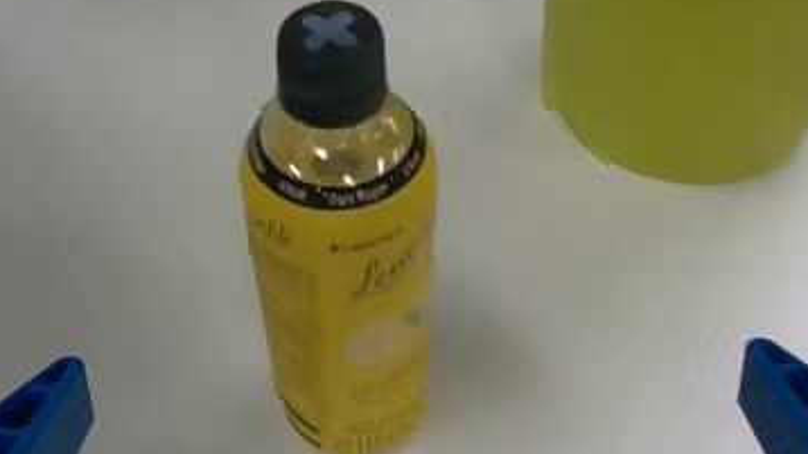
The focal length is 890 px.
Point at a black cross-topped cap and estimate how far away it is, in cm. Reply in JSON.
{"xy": [326, 62], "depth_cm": 23.7}
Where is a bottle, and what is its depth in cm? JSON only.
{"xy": [339, 197], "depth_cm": 25.7}
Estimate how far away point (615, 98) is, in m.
0.46
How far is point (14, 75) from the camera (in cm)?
53.1
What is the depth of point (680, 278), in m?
0.44
